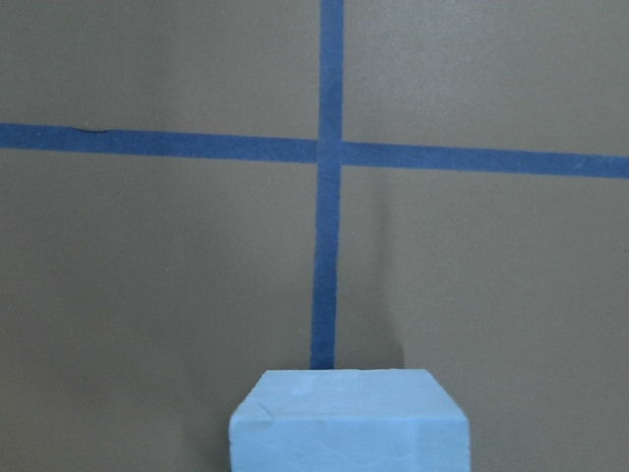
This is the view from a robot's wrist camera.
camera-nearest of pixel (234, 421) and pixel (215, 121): pixel (234, 421)
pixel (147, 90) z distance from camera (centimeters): 18.3
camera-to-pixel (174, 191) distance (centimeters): 18.2
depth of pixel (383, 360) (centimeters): 18.5
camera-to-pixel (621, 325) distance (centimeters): 19.4
